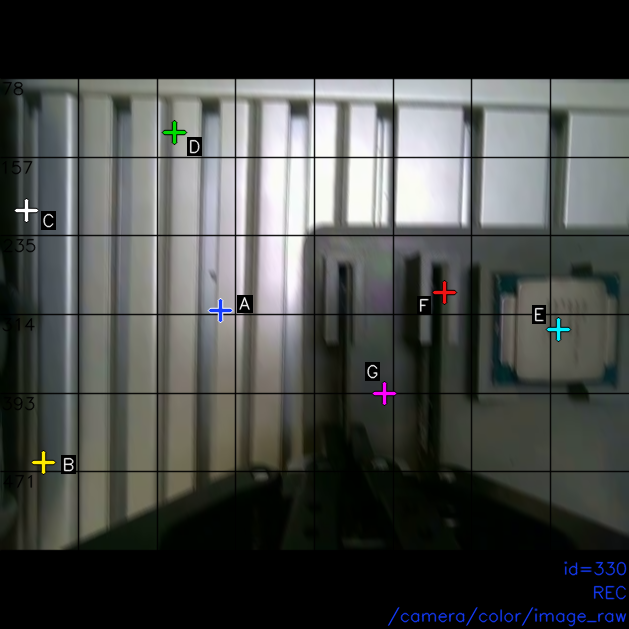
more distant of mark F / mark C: Mark C
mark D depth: 0.18 m
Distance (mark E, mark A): 0.15 m
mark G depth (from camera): 0.17 m
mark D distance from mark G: 0.15 m
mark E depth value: 0.16 m
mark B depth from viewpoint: 0.18 m
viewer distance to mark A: 0.18 m
